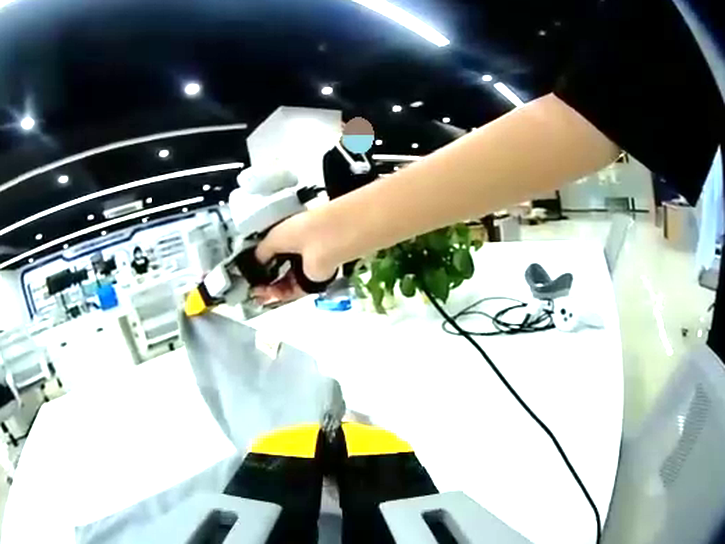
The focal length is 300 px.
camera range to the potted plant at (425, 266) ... 0.76 m
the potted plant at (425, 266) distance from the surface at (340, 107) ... 4.07 m
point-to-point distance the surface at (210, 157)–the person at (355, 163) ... 4.03 m
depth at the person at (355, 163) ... 1.77 m
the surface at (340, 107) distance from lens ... 3.96 m
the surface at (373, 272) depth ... 0.82 m
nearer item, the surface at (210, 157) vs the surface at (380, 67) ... the surface at (380, 67)
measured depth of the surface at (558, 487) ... 0.22 m
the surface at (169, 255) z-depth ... 5.25 m
